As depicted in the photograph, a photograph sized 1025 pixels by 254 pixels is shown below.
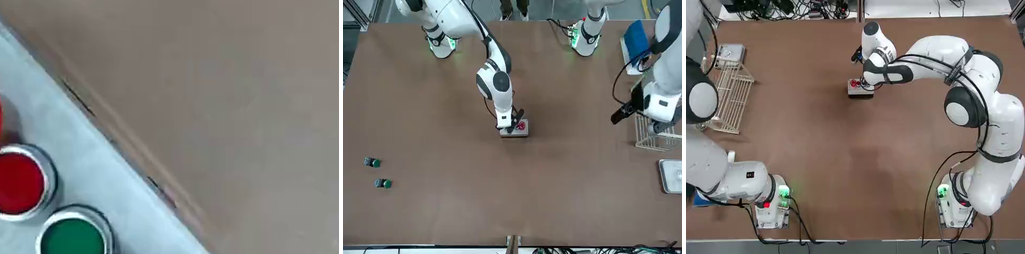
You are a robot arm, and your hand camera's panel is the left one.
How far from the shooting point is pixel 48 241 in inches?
5.99

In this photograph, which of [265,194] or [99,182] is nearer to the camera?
[99,182]

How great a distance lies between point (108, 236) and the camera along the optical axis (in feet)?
0.506

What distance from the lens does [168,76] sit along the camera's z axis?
231mm

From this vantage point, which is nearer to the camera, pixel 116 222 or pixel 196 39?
pixel 116 222

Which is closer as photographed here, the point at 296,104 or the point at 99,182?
the point at 99,182

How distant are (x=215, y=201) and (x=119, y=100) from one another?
78 millimetres

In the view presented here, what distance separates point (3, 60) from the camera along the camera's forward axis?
0.528ft

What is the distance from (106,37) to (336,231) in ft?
0.559

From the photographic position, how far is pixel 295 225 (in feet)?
0.777

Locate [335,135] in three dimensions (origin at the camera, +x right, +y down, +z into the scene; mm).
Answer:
(93, 5, 237)

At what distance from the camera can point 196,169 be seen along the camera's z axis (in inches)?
9.18

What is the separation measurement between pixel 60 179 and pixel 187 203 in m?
0.093

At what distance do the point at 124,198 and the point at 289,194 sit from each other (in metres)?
0.115

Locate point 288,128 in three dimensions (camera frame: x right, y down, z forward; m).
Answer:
(0.066, 0.001, 0.235)

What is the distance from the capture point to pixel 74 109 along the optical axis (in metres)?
0.163

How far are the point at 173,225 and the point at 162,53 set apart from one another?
105 mm

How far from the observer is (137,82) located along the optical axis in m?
0.231

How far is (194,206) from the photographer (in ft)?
0.766

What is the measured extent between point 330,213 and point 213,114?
3.50 inches

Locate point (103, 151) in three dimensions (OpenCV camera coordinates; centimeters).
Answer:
(-2.6, 1.0, 16.2)
